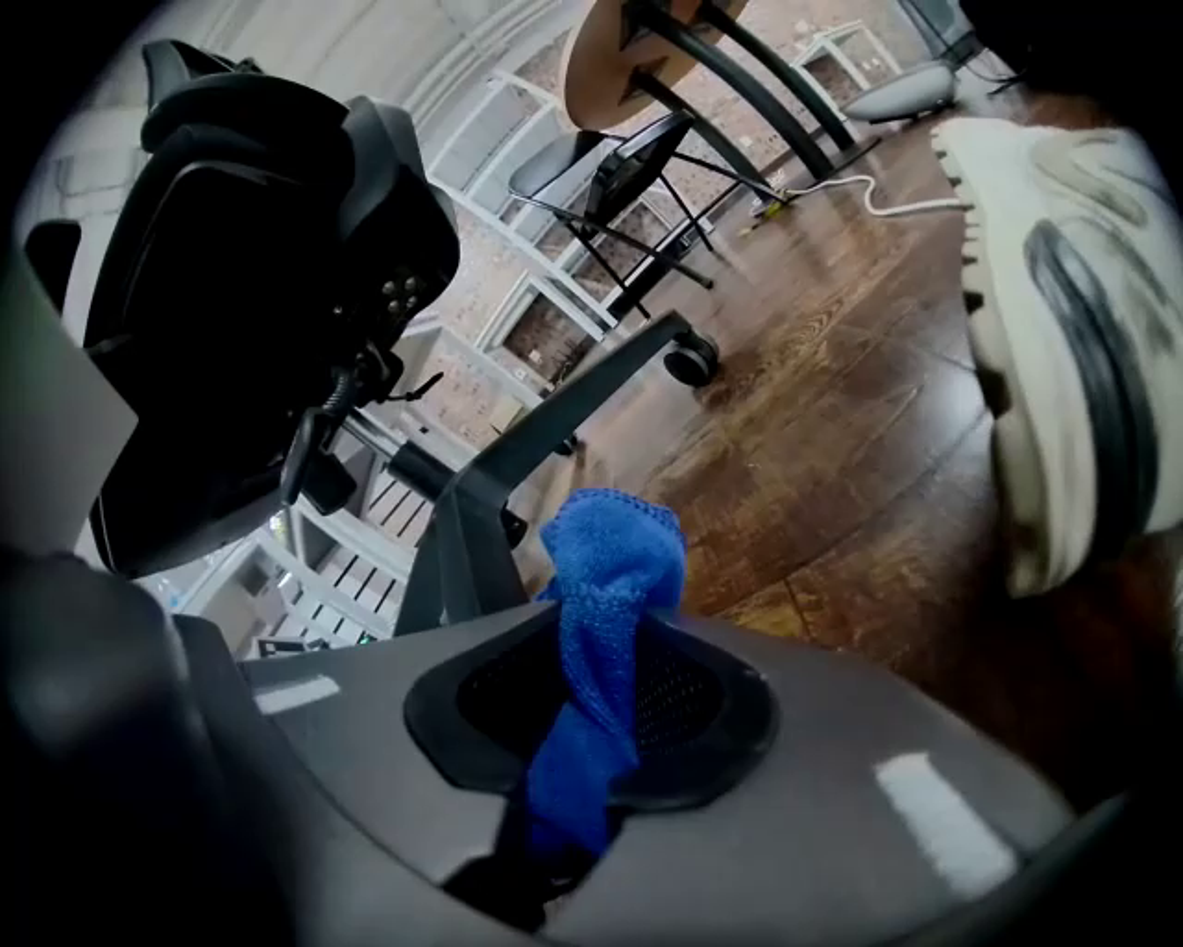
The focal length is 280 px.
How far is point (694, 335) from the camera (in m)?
0.322
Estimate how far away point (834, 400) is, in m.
0.161
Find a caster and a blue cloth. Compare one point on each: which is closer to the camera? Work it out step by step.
Caster: pixel (694, 363), depth ~ 32.9 cm
Blue cloth: pixel (607, 585), depth ~ 9.6 cm
Compare the depths: 9.6 < 32.9
Answer: blue cloth
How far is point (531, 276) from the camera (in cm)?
177.8
